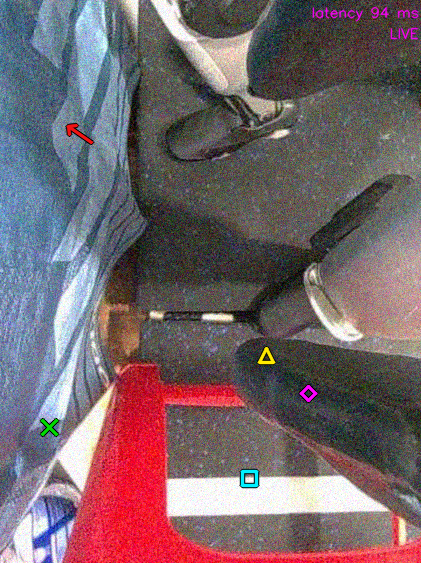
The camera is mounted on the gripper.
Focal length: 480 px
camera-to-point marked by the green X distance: 36 centimetres.
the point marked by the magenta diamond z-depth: 7 centimetres.
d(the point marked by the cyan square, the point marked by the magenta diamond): 64 centimetres.
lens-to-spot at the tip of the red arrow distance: 32 centimetres.
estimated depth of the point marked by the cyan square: 65 centimetres.
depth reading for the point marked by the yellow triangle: 9 centimetres.
